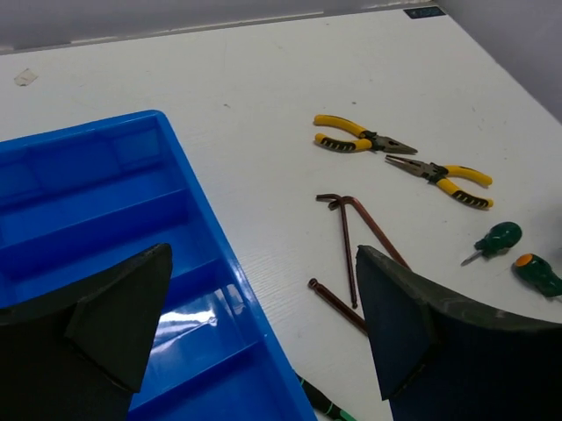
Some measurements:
Considering the hex keys at 347,246 and the pliers at 360,139, the object closer to the gripper's fingertips is the hex keys.
Out of the tray at 89,202 and the thin driver at 320,408, the one positioned closer to the gripper's fingertips is the thin driver.
